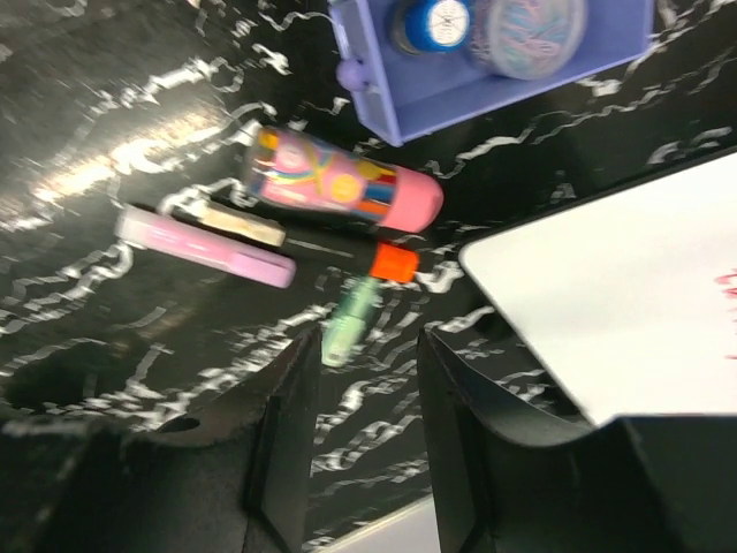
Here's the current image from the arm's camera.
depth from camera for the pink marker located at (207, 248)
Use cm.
30.9 cm
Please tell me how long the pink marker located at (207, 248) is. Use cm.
12.0 cm
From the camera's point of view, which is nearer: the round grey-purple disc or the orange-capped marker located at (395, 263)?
The round grey-purple disc
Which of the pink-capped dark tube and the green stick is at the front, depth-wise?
The pink-capped dark tube
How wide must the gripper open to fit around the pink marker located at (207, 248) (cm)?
2.4 cm
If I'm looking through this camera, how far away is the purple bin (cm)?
30.6 cm
